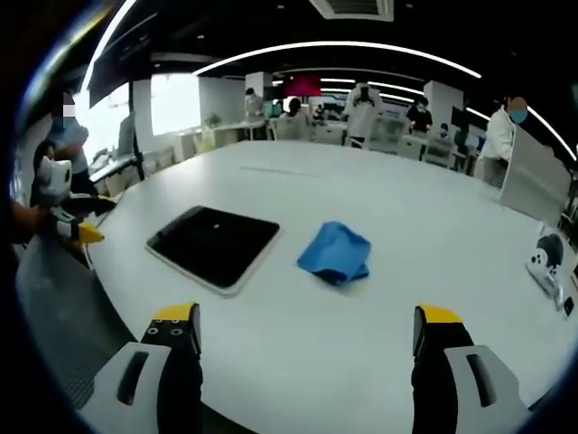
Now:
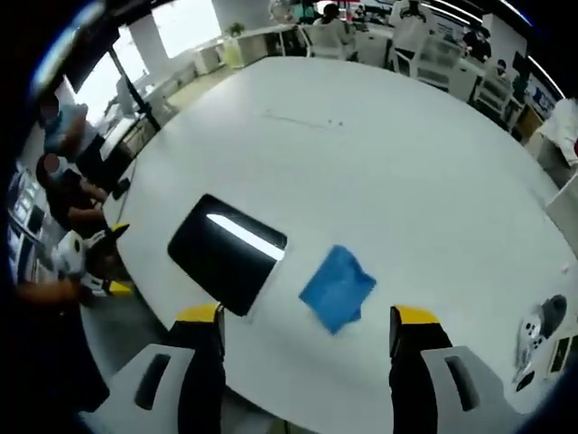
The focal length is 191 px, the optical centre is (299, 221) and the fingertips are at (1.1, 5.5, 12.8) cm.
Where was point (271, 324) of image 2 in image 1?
[264, 291]
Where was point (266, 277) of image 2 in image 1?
[259, 251]
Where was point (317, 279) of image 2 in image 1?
[313, 246]
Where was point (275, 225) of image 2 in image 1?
[267, 219]
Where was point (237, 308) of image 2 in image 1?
[223, 280]
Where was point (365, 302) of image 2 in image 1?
[367, 261]
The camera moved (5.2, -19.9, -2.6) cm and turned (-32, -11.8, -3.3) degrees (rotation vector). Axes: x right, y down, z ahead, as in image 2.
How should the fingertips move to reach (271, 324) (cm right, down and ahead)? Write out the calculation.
Match in image 1: (264, 291)
Lens distortion: significant, but it mostly cancels in the depth
Corrected for the turn = (264, 291) rotated by (32, 11.8, 3.3) degrees = (305, 179)
Parallax in y = 179 − 324 = -145 px
Pixels from centre = 179 − 221 = -42 px
Depth = (focal length × move down − pixels from centre × move ahead) / parallax = (191 × (-19.9) − (-42) × (-2.6)) / (-145) = (-3800.9 − 109.2) / (-145) = -3910.1 / (-145) = 27.0 cm
Right of the camera ≈ -4.5 cm
Down from the camera ≈ 16.3 cm
From the fingertips = (right, down, depth) − fingertips = (-4.5, 16.3, 27.0) − (1.1, 5.5, 12.8) = (-5.6, 10.8, 14.2) cm
Between the fingers? no
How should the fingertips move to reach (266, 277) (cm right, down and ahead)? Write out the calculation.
Match in image 1: (259, 251)
Lens distortion: small
Corrected for the turn = (259, 251) rotated by (32, 11.8, 3.3) degrees = (300, 138)
Parallax in y = 138 − 277 = -139 px
Pixels from centre = 138 − 221 = -83 px
Depth = (focal length × move down − pixels from centre × move ahead) / parallax = (191 × (-19.9) − (-83) × (-2.6)) / (-139) = (-3800.9 − 215.8) / (-139) = -4016.7 / (-139) = 28.9 cm
Right of the camera ≈ -5.1 cm
Down from the camera ≈ 8.8 cm
From the fingertips = (right, down, depth) − fingertips = (-5.1, 8.8, 28.9) − (1.1, 5.5, 12.8) = (-6.2, 3.3, 16.1) cm
Between the fingers? no
